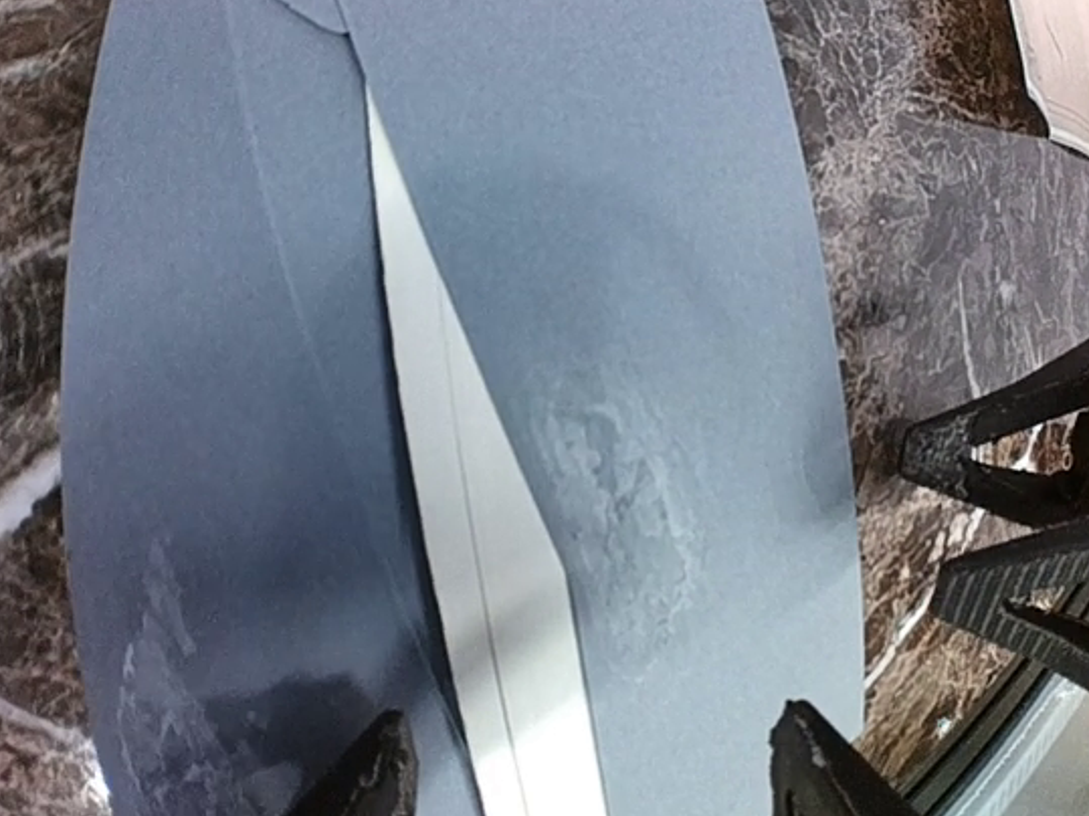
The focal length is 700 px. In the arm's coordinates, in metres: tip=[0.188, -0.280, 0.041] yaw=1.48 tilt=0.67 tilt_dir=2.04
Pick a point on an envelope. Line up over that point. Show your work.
Envelope: pixel (451, 431)
Going straight down, the gripper lands at: (505, 665)
Gap right in the image ≈ -0.007 m
Gap up in the image ≈ 0.045 m
Image right, in the arm's axes = (cos(yaw), sin(yaw)) = (cos(1.48), sin(1.48)) = (0.091, 0.996)
Image up, in the arm's axes = (-sin(yaw), cos(yaw)) = (-0.996, 0.091)
Move = gap right × image right + gap up × image up = -0.007 × (0.091, 0.996) + 0.045 × (-0.996, 0.091) = (-0.045, -0.003) m
Goal = tip + move = (0.188, -0.280) + (-0.045, -0.003) = (0.143, -0.283) m
Distance to move = √((-0.045)² + (-0.003)²) = 0.045 m
Already lined up (within 0.02 m)? 0.045 ≥ 0.02, so no
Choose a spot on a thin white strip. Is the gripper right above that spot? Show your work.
Thin white strip: pixel (498, 568)
Going straight down, the gripper lands at: (505, 665)
Gap right in the image ≈ 0.000 m
Gap up in the image ≈ 0.020 m
Image right, in the arm's axes = (cos(yaw), sin(yaw)) = (cos(1.48), sin(1.48)) = (0.091, 0.996)
Image up, in the arm's axes = (-sin(yaw), cos(yaw)) = (-0.996, 0.091)
Move = gap right × image right + gap up × image up = 0.000 × (0.091, 0.996) + 0.020 × (-0.996, 0.091) = (-0.020, 0.002) m
Goal = tip + move = (0.188, -0.280) + (-0.020, 0.002) = (0.168, -0.278) m
Distance to move = √((-0.020)² + 0.002²) = 0.02010 m
Lined up (within 0.02 m)? 0.02010 ≥ 0.02, so no
